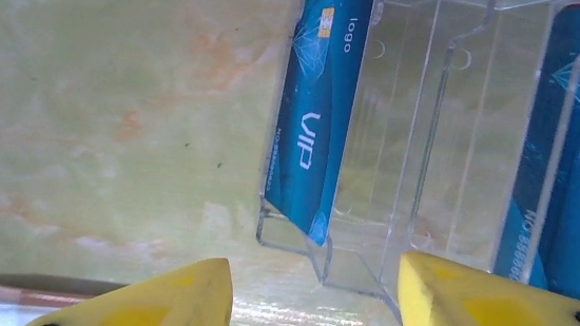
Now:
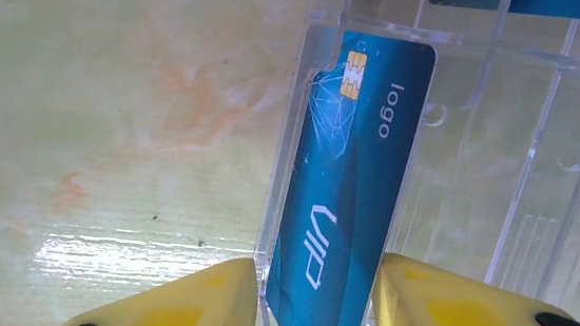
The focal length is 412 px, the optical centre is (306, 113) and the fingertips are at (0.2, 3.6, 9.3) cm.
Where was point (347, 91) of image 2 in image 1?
[322, 33]
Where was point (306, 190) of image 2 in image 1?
[297, 109]
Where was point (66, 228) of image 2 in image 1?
[126, 153]
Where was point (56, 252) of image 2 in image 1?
[118, 171]
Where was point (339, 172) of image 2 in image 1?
[320, 85]
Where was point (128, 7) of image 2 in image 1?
out of view
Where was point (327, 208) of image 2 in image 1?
[313, 112]
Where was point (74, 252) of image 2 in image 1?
[130, 171]
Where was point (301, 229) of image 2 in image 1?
[294, 135]
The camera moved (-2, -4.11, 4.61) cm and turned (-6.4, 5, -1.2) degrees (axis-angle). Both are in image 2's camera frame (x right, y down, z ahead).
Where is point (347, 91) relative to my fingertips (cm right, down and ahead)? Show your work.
Match in image 1: (322, 33)
Lens distortion: small
Corrected for the turn = (322, 33) rotated by (6.4, -5, 1.2) degrees = (288, -16)
Parallax in y = -16 − 91 = -107 px
Pixels from centre = -16 − 113 = -129 px
Depth = (focal length × move down − pixels from centre × move ahead) ÷ parallax = (412 × (-4.11) − (-129) × 4.61) ÷ (-107) = (-1693.32 − (-594.69)) ÷ (-107) = -1098.63 ÷ (-107) = 10.3 cm
Right of the camera = (x − centre x) × depth ÷ focal length = (347 − 306) × 10.3 ÷ 412 = 1.0 cm
Down from the camera = (y − centre y) × depth ÷ focal length = (91 − 113) × 10.3 ÷ 412 = -0.6 cm
From the fingertips = (right, down, depth) − fingertips = (1.0, -0.6, 10.3) − (0.2, 3.6, 9.3) = (0.8, -4.2, 1.0) cm
Between the fingers? no
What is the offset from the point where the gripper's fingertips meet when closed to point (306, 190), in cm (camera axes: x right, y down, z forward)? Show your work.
Match in image 1: (297, 109)
Lens distortion: small
Corrected for the turn = (297, 109) rotated by (6.4, -5, 1.2) degrees = (261, 62)
Parallax in y = 62 − 190 = -128 px
Pixels from centre = 62 − 113 = -51 px
Depth = (focal length × move down − pixels from centre × move ahead) ÷ parallax = (412 × (-4.11) − (-51) × 4.61) ÷ (-128) = (-1693.32 − (-235.11)) ÷ (-128) = -1458.21 ÷ (-128) = 11.4 cm
Right of the camera = (x − centre x) × depth ÷ focal length = (306 − 306) × 11.4 ÷ 412 = 0.0 cm
Down from the camera = (y − centre y) × depth ÷ focal length = (190 − 113) × 11.4 ÷ 412 = 2.1 cm
From the fingertips = (right, down, depth) − fingertips = (0.0, 2.1, 11.4) − (0.2, 3.6, 9.3) = (-0.2, -1.5, 2.1) cm
Between the fingers? no
